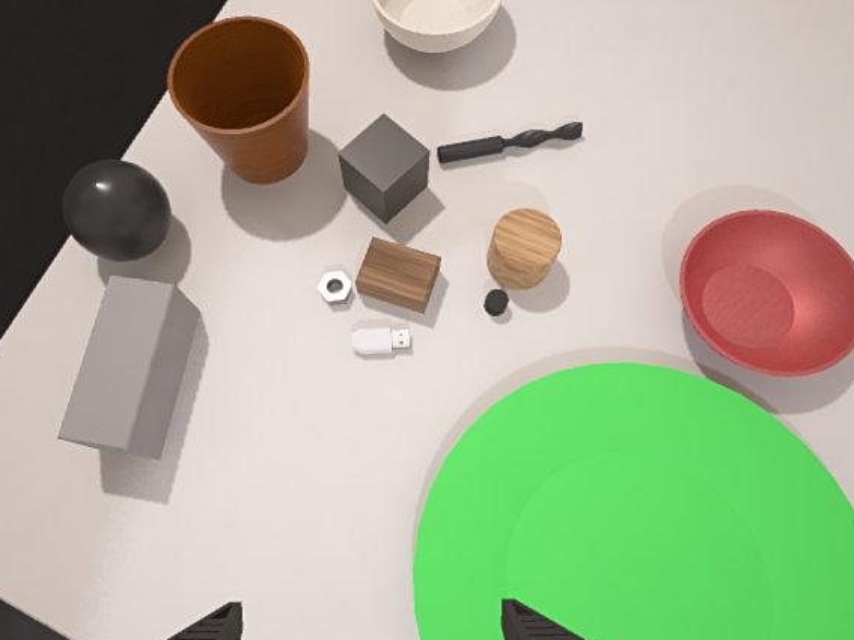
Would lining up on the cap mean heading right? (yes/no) Yes.
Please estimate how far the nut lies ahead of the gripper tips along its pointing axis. 25.5 centimeters.
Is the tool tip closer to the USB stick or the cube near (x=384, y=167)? The USB stick.
